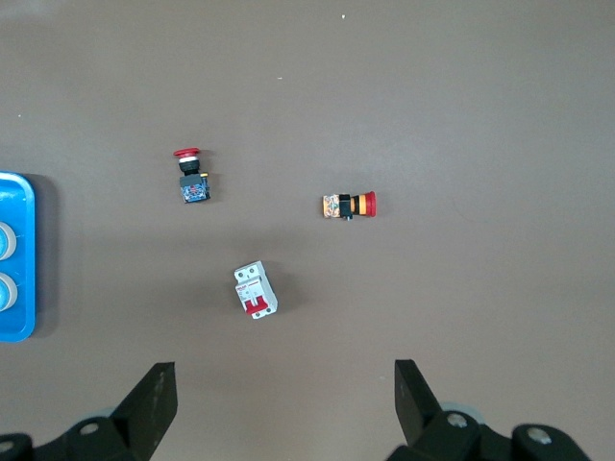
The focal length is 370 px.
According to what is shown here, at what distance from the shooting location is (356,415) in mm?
605

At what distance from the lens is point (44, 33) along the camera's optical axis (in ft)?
1.813

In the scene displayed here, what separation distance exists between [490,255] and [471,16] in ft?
1.165

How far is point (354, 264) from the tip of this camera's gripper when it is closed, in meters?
0.422

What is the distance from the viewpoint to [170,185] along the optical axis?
57.2 centimetres

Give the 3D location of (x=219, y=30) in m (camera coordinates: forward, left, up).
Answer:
(0.546, 0.133, 0.299)

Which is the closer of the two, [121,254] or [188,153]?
[188,153]

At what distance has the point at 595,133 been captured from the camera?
548 mm

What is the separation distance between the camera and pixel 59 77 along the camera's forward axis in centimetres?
55.9

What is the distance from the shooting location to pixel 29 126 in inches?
22.34

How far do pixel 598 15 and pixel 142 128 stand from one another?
0.686 metres

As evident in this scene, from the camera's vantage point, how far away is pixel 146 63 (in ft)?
1.816

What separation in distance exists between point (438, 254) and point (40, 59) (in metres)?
0.674

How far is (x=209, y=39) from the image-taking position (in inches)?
21.57

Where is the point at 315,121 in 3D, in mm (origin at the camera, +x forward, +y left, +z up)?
(557, -9, 166)

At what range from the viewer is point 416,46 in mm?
542

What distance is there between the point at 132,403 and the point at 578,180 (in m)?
0.652

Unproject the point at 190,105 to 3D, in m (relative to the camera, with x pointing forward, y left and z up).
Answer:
(0.559, 0.179, 0.191)

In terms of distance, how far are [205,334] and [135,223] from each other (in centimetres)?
20.9

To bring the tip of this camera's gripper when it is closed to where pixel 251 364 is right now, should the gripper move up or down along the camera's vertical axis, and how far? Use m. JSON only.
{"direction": "down", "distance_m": 0.155}

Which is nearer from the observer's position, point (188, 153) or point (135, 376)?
point (188, 153)

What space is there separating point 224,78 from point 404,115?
0.899ft

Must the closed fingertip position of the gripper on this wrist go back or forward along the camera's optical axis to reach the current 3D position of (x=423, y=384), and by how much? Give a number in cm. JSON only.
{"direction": "back", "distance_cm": 3.7}

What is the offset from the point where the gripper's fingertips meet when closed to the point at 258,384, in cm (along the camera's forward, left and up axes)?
(44.0, 7.2, -18.9)

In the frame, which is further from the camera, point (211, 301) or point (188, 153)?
point (211, 301)
